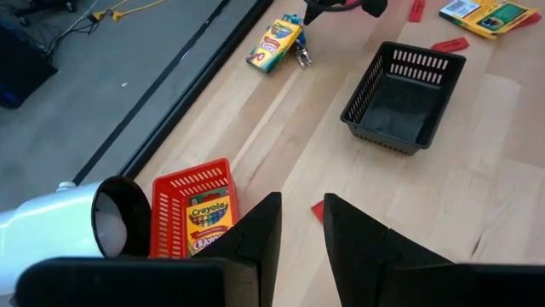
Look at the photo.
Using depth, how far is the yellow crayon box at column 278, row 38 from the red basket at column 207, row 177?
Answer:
It's about 29.4cm.
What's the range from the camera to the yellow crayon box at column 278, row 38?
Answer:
Close to 51.0cm.
